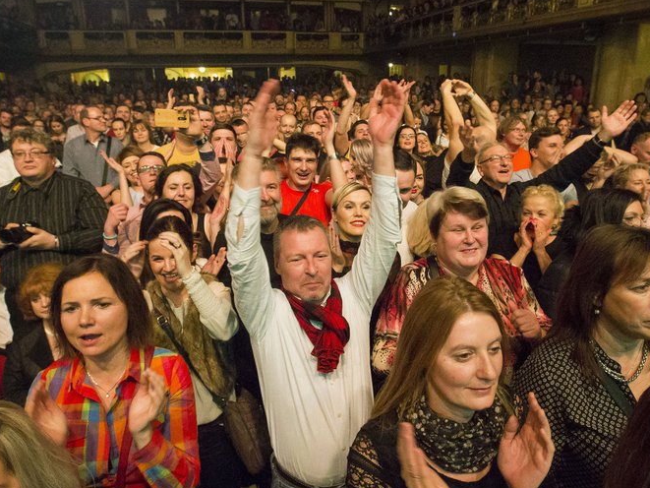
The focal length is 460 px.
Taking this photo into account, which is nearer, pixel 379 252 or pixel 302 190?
pixel 379 252

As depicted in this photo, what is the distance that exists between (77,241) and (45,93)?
75.1 ft

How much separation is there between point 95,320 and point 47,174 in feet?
6.54

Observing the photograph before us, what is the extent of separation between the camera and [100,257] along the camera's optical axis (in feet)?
5.78

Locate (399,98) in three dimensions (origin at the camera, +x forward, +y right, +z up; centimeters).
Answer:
(205, 34, 65)

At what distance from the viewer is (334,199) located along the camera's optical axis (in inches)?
108

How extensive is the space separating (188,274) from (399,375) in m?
0.94

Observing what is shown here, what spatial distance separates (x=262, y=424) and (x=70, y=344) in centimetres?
86

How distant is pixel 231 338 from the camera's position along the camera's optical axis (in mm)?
2198

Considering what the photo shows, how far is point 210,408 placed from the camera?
2104mm

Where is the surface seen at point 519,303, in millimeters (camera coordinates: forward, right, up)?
(2140, 919, -279)

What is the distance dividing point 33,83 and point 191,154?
78.7 feet

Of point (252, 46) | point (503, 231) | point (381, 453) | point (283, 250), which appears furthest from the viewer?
point (252, 46)

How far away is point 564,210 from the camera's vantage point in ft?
10.6

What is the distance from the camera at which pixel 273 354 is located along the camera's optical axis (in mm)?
1792

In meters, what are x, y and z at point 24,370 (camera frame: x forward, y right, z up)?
(2.16, -1.33, -0.56)

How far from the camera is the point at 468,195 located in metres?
2.14

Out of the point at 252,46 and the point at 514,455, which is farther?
the point at 252,46

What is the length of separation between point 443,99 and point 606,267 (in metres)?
2.95

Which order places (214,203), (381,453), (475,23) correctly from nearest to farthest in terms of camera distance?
(381,453)
(214,203)
(475,23)

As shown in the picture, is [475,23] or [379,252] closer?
[379,252]

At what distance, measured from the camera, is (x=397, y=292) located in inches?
82.7

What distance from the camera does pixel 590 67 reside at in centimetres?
1776
